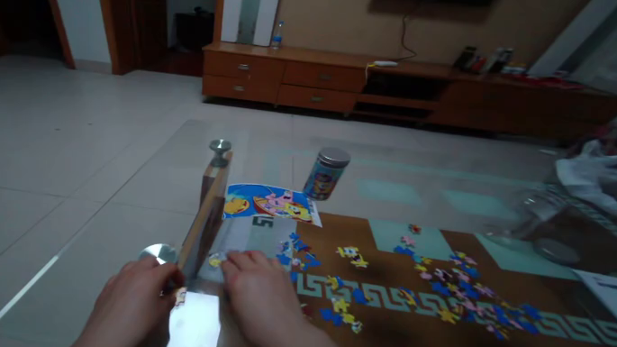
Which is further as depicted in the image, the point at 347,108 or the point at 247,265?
the point at 347,108

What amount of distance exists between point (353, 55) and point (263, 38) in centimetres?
59.1

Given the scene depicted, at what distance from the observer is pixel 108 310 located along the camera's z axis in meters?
0.231

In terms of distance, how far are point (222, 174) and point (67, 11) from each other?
6.902ft

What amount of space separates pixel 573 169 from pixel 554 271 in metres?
0.397

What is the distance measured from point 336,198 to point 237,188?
0.513 meters

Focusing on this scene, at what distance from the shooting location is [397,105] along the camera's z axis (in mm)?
1691

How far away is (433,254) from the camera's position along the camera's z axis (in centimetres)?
49.8

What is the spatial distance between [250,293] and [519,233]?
0.493 metres

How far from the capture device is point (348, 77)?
1604 mm

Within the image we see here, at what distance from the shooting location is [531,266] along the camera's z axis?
0.532m

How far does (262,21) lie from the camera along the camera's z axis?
1586 millimetres

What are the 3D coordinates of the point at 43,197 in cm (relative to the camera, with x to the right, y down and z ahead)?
(-89.7, 12.1, 81.1)

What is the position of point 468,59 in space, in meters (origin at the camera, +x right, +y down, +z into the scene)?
(1.025, -0.999, 1.999)

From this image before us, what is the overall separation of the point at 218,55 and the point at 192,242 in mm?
1381

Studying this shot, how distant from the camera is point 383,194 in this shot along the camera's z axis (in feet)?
3.077

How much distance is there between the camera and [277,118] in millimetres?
1748

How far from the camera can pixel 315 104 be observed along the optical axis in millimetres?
1740

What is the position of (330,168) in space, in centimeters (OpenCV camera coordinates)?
(3.3, -1.2, 48.9)
